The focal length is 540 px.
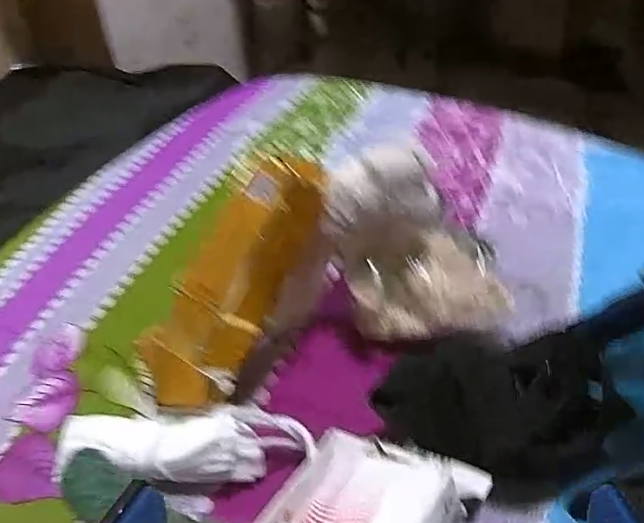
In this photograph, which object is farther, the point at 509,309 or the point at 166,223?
the point at 166,223

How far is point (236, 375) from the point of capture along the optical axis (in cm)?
22.1

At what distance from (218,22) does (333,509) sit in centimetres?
176.9

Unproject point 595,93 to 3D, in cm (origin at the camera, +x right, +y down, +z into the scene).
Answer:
(68.2, -45.4, 119.1)

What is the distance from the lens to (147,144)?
16.54 inches

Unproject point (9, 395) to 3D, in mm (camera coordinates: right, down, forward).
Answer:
(-165, 63, 238)

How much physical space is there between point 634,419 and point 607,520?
11.0 centimetres

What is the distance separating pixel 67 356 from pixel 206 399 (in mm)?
102

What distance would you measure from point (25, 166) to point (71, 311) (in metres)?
0.99

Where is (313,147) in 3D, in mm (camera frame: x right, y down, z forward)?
(-7, -80, 367)

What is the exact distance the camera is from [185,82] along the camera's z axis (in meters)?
1.23

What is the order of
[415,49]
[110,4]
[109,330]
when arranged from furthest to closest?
[415,49]
[110,4]
[109,330]

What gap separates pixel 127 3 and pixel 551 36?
3.864 feet

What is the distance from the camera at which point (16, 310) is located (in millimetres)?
288

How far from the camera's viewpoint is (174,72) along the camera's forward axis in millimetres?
1298

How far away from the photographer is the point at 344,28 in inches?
59.97

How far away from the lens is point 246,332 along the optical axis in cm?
20.1

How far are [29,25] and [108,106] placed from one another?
54.1 centimetres

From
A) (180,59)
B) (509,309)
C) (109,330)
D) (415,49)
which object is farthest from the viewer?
(415,49)

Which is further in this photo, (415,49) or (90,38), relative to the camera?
(415,49)

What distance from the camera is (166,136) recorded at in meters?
0.42

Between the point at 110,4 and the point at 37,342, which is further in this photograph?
the point at 110,4

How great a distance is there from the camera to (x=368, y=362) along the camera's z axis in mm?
221
